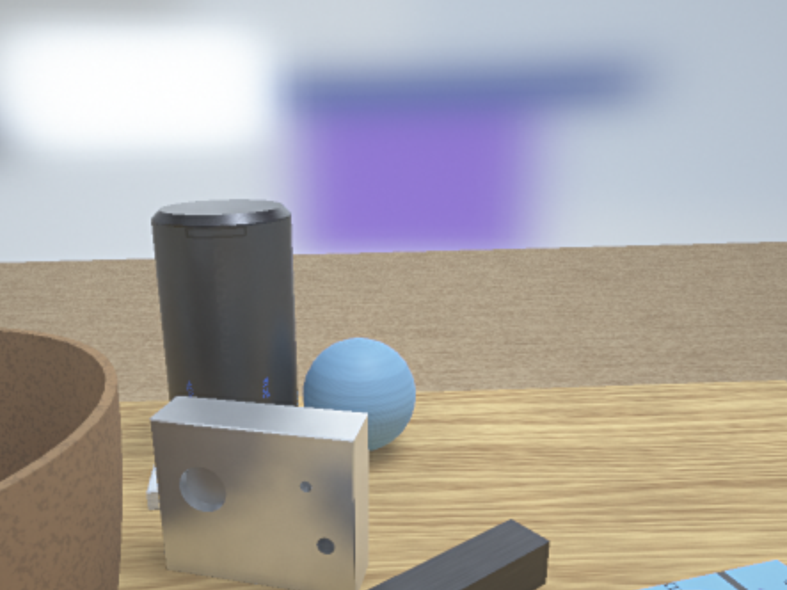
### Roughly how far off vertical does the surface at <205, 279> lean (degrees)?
0

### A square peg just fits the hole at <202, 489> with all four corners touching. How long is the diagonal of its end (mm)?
18

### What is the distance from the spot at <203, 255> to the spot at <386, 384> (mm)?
102

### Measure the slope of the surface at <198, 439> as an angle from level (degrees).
90

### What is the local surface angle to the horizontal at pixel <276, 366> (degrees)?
90

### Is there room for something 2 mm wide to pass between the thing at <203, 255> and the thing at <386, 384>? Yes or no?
yes

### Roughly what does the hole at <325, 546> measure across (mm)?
7

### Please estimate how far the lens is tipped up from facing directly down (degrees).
76

